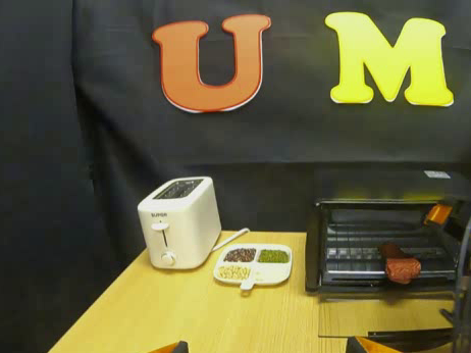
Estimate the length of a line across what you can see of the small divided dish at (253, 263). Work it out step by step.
Physical size ≈ 15.4 cm
Edges: (214, 267), (291, 267)
Size in the image = 291 − 214 = 77 px
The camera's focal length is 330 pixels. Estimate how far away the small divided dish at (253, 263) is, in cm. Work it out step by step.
Depth = focal length × physical size / size in the image = 330 × 15.4 / 77 = 66.0 cm
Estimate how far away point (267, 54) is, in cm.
70.5
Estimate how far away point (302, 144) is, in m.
0.768
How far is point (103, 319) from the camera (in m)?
0.490
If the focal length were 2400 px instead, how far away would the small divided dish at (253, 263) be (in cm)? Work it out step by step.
Depth = focal length × physical size / size in the image = 2400 × 15.4 / 77 = 480.0 cm
